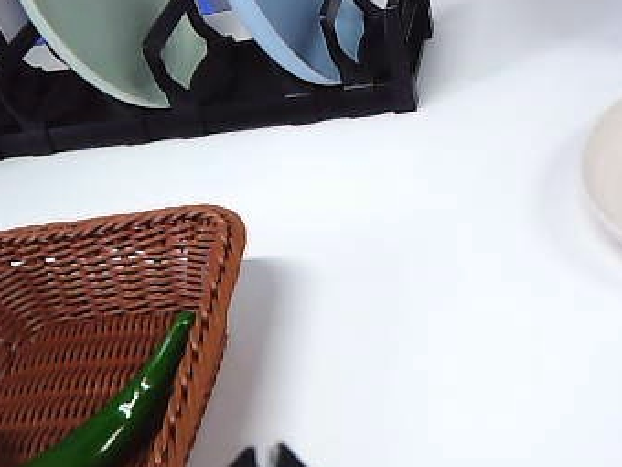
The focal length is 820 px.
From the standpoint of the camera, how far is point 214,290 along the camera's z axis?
0.406 m

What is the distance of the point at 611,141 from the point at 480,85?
0.145 metres

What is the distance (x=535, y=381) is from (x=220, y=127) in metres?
0.351

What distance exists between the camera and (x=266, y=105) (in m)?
0.641

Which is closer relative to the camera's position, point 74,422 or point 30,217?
point 74,422

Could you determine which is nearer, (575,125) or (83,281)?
(83,281)

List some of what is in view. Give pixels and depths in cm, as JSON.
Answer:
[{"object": "cucumber", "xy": [61, 458], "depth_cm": 37.5}, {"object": "basket", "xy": [61, 303], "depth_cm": 49.7}]

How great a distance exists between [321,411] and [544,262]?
15.1 centimetres

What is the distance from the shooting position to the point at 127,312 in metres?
0.487

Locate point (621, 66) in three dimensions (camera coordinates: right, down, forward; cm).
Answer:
(21.1, -11.3, 59.2)

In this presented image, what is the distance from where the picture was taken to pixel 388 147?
0.590 metres

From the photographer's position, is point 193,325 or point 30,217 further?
point 30,217

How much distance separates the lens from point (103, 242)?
47.4 cm

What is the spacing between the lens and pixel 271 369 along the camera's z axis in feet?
1.475

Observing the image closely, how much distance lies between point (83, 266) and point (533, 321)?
25.7 centimetres

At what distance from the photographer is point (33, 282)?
494 mm

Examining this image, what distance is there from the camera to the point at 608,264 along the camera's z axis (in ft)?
1.475

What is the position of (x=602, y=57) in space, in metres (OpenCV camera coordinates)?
(0.204, -0.122, 0.608)
